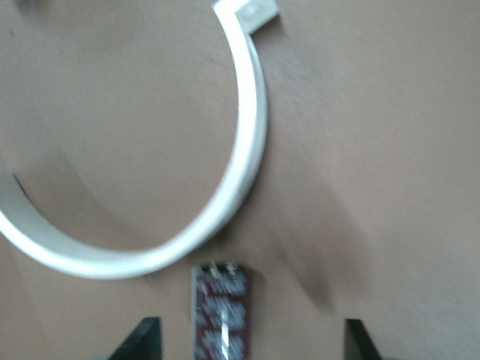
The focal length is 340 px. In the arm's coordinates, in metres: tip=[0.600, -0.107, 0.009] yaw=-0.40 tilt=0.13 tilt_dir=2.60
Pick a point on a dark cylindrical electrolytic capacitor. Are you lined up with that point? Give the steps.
Dark cylindrical electrolytic capacitor: at (220, 285)
Going straight down, the gripper lands at: (252, 339)
Offset right in the image ≈ -0.013 m
Offset up in the image ≈ 0.028 m
Image right, in the arm's axes = (cos(yaw), sin(yaw)) = (cos(-0.40), sin(-0.40)) = (0.921, -0.389)
Image up, in the arm's axes = (-sin(yaw), cos(yaw)) = (0.389, 0.921)
Move = offset right * image right + offset up * image up = -0.013 * (0.921, -0.389) + 0.028 * (0.389, 0.921) = (-0.001, 0.031) m
Target = tip + move = (0.600, -0.107) + (-0.001, 0.031) = (0.599, -0.076) m
Length of the move = sqrt((-0.001)^2 + 0.031^2) = 0.031 m
Lined up (within 0.02 m)? 0.031 >= 0.02, so no
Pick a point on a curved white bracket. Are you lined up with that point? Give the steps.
Curved white bracket: at (16, 217)
Going straight down, the gripper lands at: (252, 339)
Offset right in the image ≈ -0.126 m
Offset up in the image ≈ 0.061 m
Image right, in the arm's axes = (cos(yaw), sin(yaw)) = (cos(-0.40), sin(-0.40)) = (0.921, -0.389)
Image up, in the arm's axes = (-sin(yaw), cos(yaw)) = (0.389, 0.921)
Move = offset right * image right + offset up * image up = -0.126 * (0.921, -0.389) + 0.061 * (0.389, 0.921) = (-0.092, 0.105) m
Target = tip + move = (0.600, -0.107) + (-0.092, 0.105) = (0.508, -0.002) m
Length of the move = sqrt((-0.092)^2 + 0.105^2) = 0.140 m
Lined up (within 0.02 m)? 0.140 >= 0.02, so no
